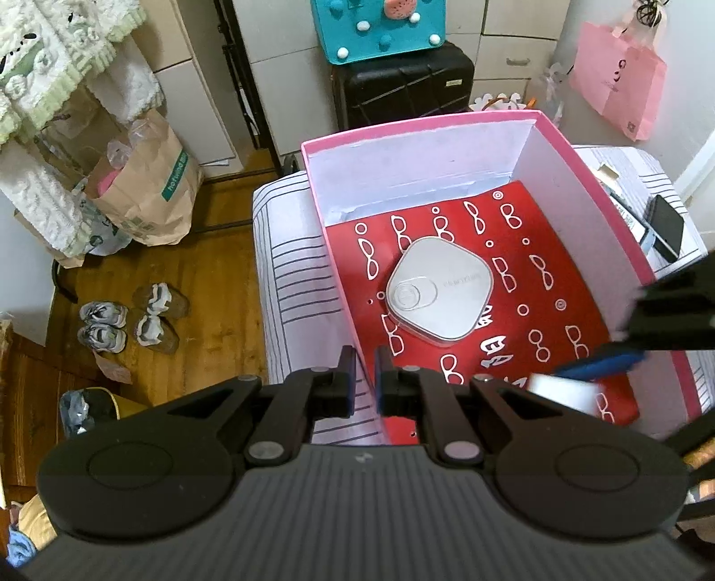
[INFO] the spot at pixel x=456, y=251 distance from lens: 0.25 metres.
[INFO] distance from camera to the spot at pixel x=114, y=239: 0.86 metres.
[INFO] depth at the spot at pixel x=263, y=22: 0.63 metres.
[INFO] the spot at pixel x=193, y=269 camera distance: 1.06 metres.
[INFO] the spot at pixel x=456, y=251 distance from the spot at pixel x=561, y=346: 0.12 metres.
